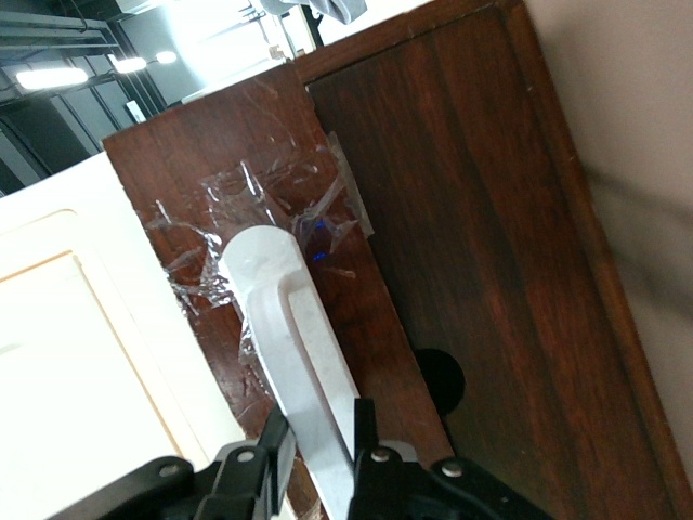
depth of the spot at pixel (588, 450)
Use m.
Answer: about 0.252 metres
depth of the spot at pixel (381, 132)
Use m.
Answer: about 0.207 metres
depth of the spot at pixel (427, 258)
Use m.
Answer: about 0.221 metres
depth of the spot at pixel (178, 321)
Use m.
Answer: about 0.221 metres
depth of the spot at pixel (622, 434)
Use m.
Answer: about 0.252 metres
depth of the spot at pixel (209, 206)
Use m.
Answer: about 0.171 metres
